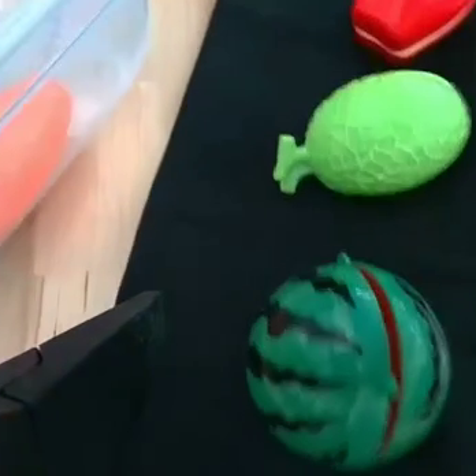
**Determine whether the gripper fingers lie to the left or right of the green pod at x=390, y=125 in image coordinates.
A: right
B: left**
B

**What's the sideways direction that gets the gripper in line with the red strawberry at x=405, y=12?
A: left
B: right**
B

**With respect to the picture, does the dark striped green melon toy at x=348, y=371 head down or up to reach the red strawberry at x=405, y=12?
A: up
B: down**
A

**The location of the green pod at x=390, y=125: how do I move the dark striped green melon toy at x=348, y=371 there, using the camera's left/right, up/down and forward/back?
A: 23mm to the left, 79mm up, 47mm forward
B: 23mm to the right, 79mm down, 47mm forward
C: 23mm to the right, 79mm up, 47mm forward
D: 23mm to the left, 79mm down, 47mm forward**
C

